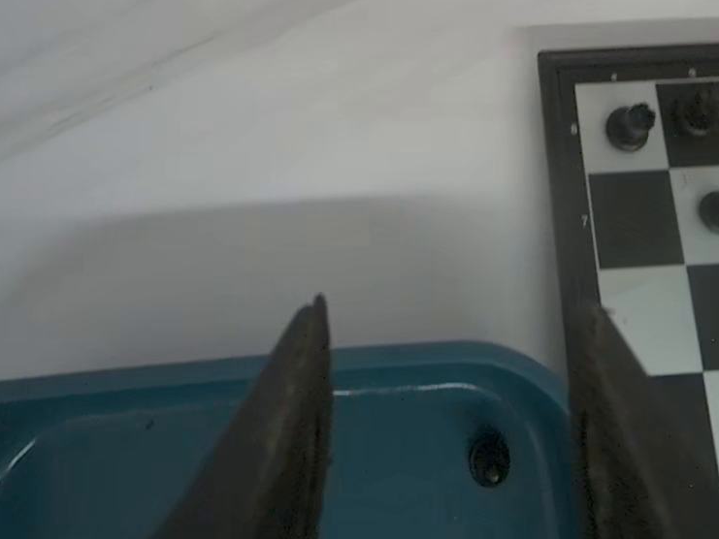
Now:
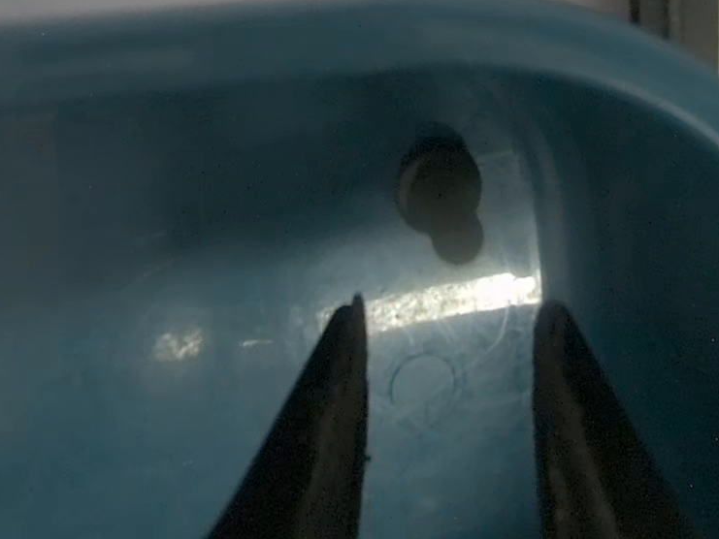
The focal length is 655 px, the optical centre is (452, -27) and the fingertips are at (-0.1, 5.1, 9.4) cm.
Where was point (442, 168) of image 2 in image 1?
[488, 454]
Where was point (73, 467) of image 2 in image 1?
out of view
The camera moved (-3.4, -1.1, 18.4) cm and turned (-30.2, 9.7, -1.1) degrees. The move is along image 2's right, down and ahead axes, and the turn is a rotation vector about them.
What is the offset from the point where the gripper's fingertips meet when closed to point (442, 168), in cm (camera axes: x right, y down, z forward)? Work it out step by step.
In image 1: (488, 454)
Lens distortion: small, but non-square pixels can throw off triangulation
Depth ≈ 11.4 cm
Right of the camera ≈ -0.2 cm
Down from the camera ≈ 3.2 cm
Offset = (right, down, depth) - fingertips = (-0.2, 3.2, 11.4) - (-0.1, 5.1, 9.4) = (-0.1, -1.9, 2.0) cm
Between the fingers? no
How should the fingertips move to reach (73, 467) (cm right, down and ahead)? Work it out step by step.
In image 1: out of view, so can't triangulate
Depth ≈ 11.4 cm
Right of the camera ≈ -6.6 cm
Down from the camera ≈ 8.1 cm
Offset = (right, down, depth) - fingertips = (-6.6, 8.1, 11.4) - (-0.1, 5.1, 9.4) = (-6.5, 3.0, 2.0) cm
Between the fingers? no
